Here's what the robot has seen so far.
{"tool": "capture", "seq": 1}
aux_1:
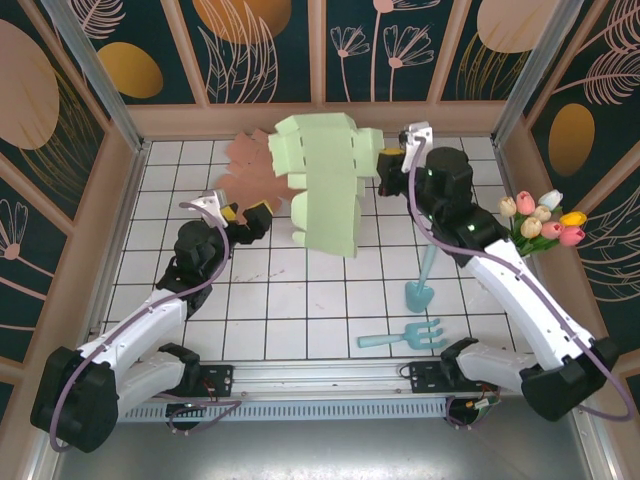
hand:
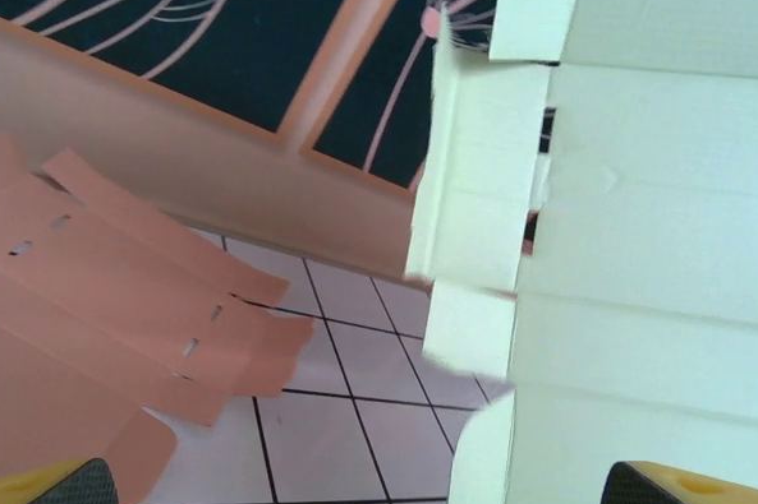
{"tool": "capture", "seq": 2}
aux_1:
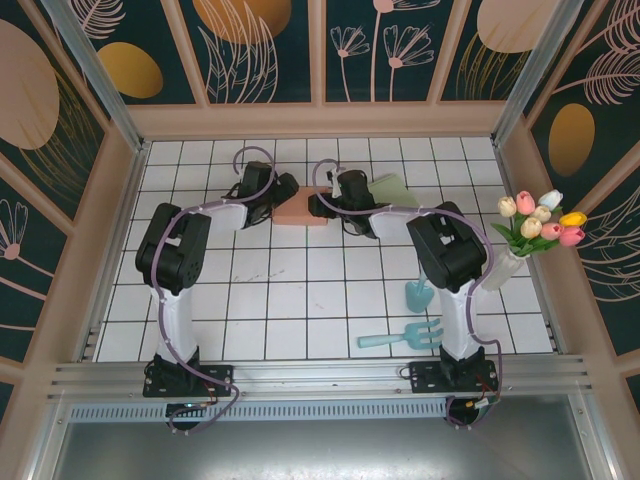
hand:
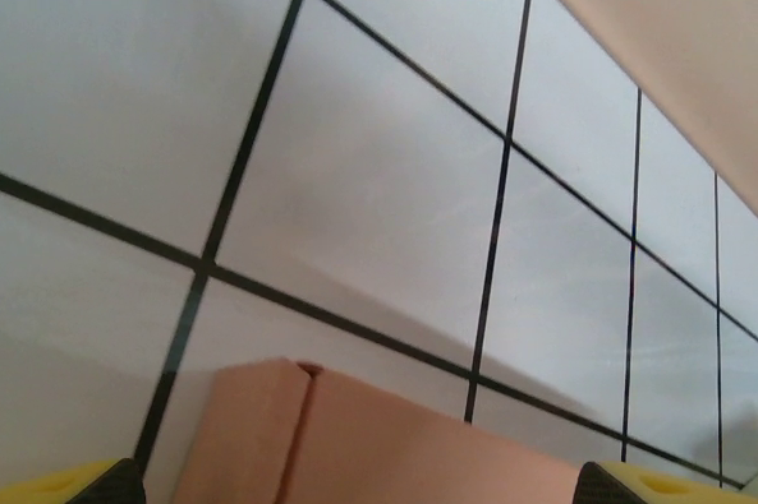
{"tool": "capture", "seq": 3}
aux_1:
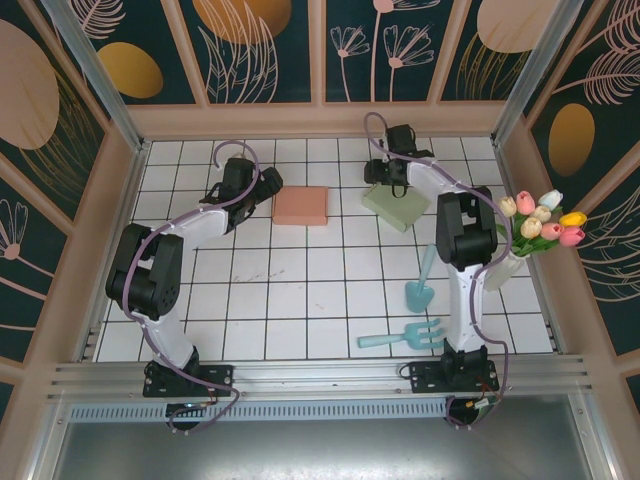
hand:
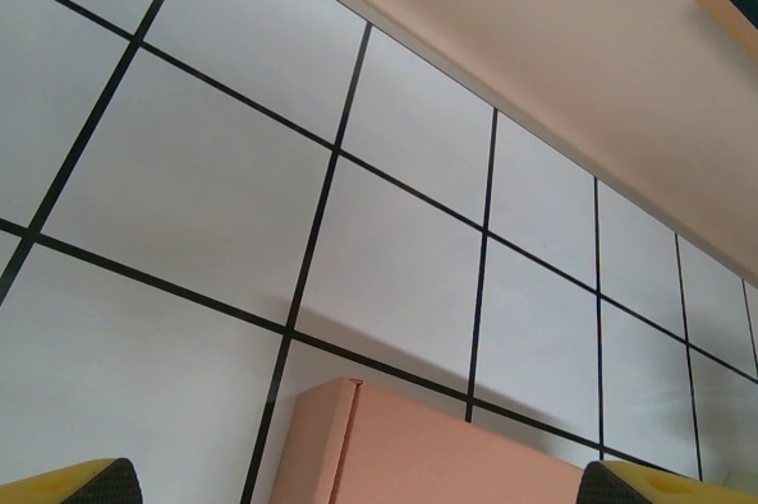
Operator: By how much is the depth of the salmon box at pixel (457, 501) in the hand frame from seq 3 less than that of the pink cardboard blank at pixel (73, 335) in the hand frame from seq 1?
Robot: 0.163 m
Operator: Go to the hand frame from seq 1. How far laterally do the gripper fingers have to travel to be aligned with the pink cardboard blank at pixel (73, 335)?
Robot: 0.197 m left
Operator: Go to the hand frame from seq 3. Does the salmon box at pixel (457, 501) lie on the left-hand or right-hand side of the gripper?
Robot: Right
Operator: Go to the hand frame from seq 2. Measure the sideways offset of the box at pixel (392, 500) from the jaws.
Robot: 0.007 m right
